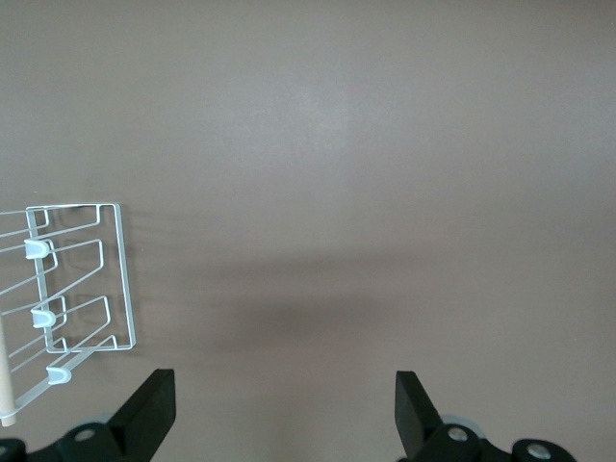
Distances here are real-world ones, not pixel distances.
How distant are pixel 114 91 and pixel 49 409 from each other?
515 millimetres

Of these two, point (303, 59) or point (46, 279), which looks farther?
point (46, 279)

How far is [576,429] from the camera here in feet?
2.022

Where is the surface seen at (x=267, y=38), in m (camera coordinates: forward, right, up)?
(0.516, -0.061, 0.273)

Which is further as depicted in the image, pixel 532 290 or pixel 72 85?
pixel 532 290

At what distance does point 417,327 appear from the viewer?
584 mm

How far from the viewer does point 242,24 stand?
513mm

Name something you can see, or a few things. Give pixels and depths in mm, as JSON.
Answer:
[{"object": "rack", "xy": [82, 279], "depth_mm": 562}]

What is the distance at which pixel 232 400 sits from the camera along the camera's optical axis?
60.1 centimetres

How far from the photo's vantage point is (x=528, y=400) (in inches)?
23.88

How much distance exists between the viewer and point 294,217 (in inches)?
21.85

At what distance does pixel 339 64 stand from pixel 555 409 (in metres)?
0.647

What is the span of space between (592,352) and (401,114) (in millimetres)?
490

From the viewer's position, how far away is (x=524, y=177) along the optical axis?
1.802ft

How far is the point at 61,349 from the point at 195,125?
1.340 feet

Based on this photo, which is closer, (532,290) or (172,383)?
(172,383)

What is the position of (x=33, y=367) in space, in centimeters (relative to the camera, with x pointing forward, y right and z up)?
(58.7, -44.1, -21.0)

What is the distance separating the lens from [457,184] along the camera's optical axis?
1.803ft
